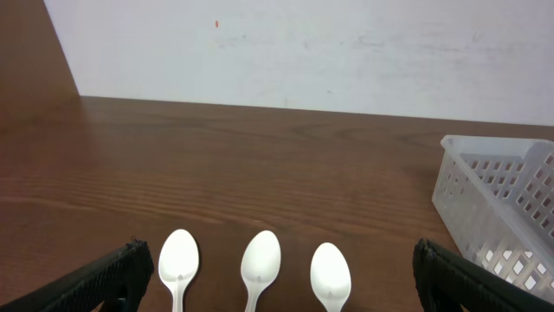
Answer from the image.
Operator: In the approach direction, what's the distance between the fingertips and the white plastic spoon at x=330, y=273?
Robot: Roughly 4.7 in.
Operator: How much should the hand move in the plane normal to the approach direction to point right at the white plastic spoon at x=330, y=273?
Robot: You'd move 1.9 in to the right and 5.6 in down.
